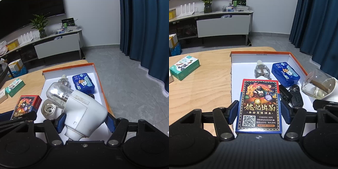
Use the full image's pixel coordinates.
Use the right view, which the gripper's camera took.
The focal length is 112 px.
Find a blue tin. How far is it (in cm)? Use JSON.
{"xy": [285, 74], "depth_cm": 32.9}
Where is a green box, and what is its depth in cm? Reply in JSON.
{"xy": [184, 67], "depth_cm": 30.9}
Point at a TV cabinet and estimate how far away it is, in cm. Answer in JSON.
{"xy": [215, 22], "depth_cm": 102.7}
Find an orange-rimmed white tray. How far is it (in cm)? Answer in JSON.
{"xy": [260, 52], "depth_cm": 39.6}
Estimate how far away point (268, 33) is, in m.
1.727
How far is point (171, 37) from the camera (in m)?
0.881
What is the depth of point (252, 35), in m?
1.697
